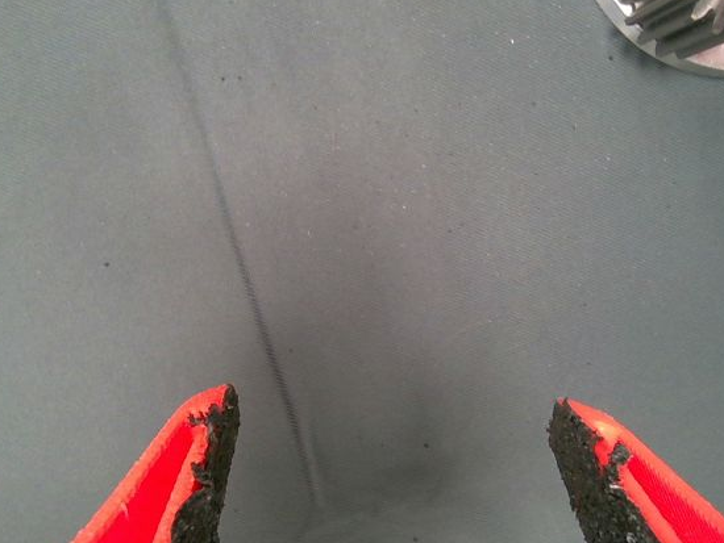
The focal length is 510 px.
Q1. How far is the point at (553, 168) from me, looking through this camera? Use mm.
A1. 186

Q2. How far does the camera sit from the point at (4, 297)? Use mm.
A2. 163

Q3. Tell me how far into the scene the point at (321, 338) sits, measured from the camera. Use mm.
A3. 180

Q4. Next, the distance between the point at (553, 168) and the point at (4, 297). Use mm.
A4. 193

Q5. Where along the depth axis is the point at (284, 429), counting from the camera? Use mm.
A5. 181

